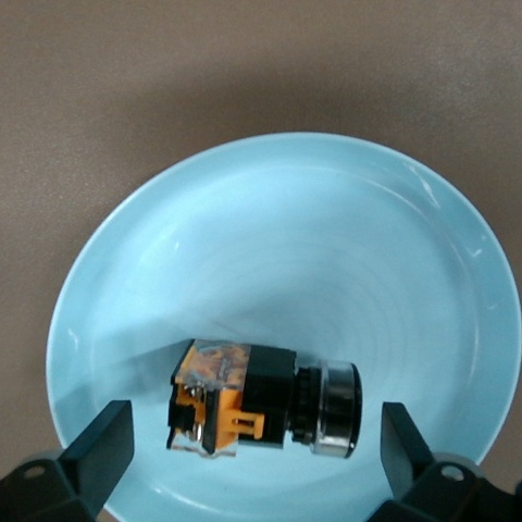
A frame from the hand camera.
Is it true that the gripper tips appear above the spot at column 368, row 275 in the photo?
No.
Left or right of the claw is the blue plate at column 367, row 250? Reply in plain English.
Right!
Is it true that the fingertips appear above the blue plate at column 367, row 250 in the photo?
No.
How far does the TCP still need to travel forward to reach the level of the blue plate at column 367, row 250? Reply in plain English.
Estimated 0.4 in.
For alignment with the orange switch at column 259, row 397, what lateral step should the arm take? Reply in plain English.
That's 0.1 in right.
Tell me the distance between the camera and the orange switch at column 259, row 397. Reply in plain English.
Looks like 5.6 in.
